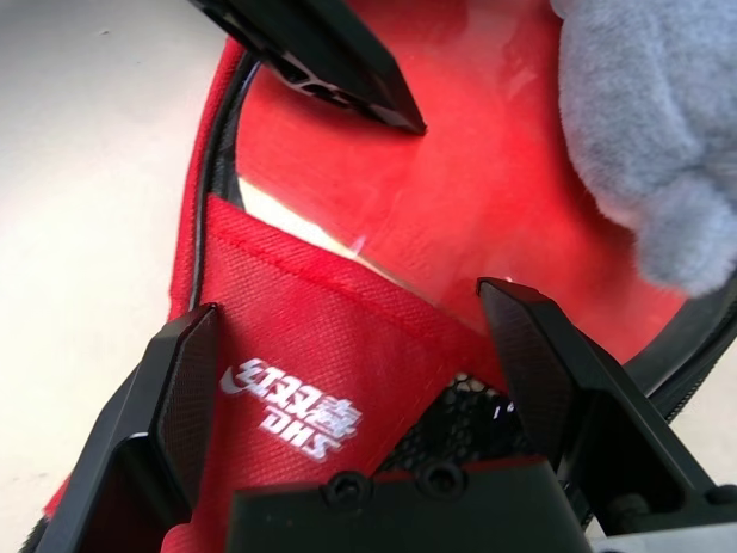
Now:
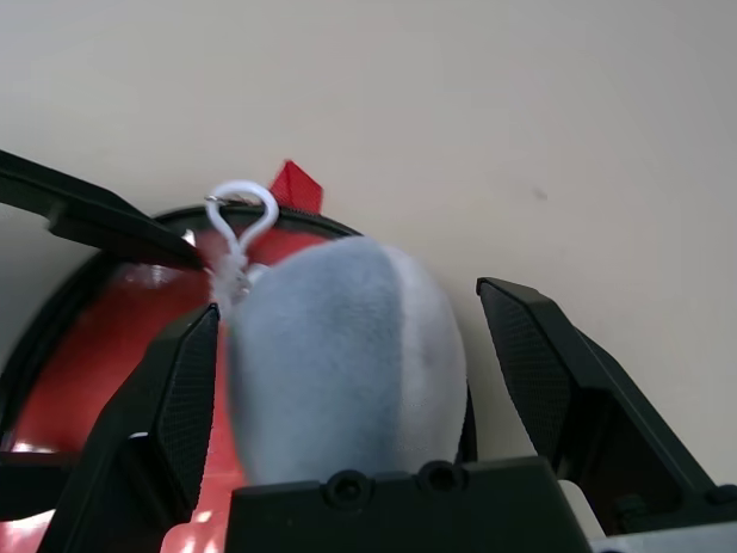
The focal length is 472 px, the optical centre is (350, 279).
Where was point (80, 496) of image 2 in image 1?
on the gripper
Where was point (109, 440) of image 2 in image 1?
on the gripper
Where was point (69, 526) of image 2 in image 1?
on the gripper
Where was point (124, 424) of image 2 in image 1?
on the gripper
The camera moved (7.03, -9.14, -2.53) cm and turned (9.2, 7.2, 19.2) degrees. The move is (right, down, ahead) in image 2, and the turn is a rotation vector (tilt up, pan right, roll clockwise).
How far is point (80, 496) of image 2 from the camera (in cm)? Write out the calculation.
Match in image 1: it moves with the camera, so can't triangulate
Depth by eye ≈ 7.0 cm
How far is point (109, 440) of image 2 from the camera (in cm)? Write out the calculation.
Match in image 1: it moves with the camera, so can't triangulate
Depth by eye ≈ 7.9 cm
